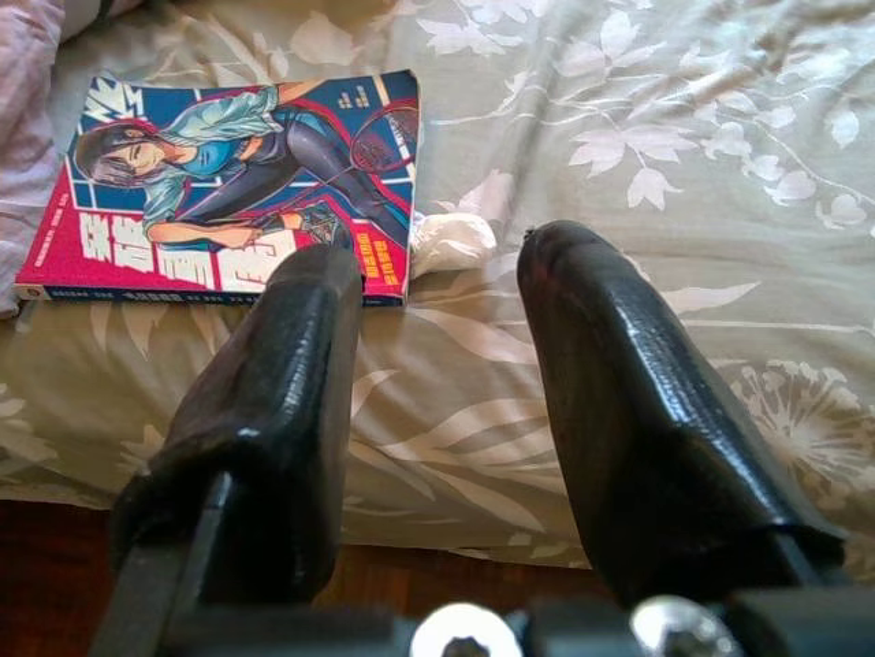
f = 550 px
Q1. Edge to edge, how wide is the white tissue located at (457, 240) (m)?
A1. roughly 0.029 m

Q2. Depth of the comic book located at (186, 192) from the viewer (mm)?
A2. About 313 mm from the camera.

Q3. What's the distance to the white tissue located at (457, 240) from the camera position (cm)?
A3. 28.1 cm or so.

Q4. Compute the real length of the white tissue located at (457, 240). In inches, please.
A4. I'd put the white tissue located at (457, 240) at 1.7 in.

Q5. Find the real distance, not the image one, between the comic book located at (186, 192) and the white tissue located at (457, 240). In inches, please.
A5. approx 6.3 in

